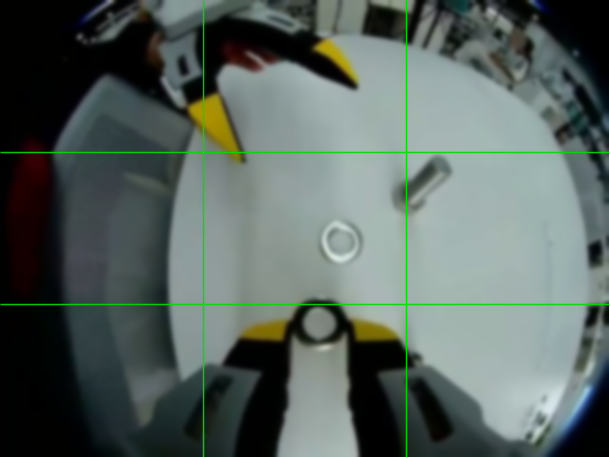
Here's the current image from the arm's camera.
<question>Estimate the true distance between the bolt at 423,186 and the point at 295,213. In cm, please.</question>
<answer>11.0cm.</answer>
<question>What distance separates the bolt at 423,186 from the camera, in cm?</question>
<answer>13.6cm.</answer>
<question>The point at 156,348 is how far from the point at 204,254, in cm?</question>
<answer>16.1cm.</answer>
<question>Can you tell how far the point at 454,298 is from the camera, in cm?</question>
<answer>15.7cm.</answer>
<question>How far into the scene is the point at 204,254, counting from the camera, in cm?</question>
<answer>16.9cm.</answer>
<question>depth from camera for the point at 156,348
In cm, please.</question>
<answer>16.7cm.</answer>
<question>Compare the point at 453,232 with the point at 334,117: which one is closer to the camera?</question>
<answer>The point at 453,232.</answer>
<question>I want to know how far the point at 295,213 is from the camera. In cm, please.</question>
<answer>17.7cm.</answer>
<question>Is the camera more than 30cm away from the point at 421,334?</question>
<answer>No.</answer>
